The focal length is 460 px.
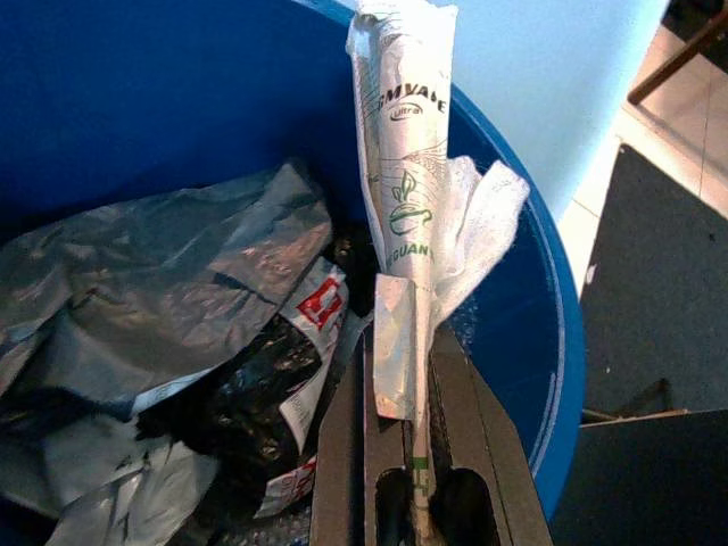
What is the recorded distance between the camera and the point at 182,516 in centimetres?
26.4

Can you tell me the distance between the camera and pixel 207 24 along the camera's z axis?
236mm

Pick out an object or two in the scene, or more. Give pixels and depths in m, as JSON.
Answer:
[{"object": "crumpled paper wrapper", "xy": [407, 216], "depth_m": 0.103}]

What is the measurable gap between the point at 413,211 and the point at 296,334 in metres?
0.186

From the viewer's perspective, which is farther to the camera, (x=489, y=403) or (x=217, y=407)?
(x=217, y=407)

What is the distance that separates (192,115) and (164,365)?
145 millimetres

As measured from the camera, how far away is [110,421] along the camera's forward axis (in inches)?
9.33

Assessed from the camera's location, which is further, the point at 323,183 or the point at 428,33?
the point at 323,183

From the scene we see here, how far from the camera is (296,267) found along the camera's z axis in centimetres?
27.6

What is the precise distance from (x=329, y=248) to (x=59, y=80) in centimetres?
16.6

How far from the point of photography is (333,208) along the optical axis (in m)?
0.312

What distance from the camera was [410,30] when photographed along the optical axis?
0.397 ft

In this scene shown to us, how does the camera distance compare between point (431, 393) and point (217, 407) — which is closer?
point (431, 393)

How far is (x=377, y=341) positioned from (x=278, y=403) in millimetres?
198

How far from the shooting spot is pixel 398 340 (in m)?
0.081

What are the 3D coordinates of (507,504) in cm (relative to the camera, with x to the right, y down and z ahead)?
(2.0, 3.3, 6.4)

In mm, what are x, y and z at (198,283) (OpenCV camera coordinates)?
(-94, 9, 265)

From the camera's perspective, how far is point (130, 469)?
0.781 feet
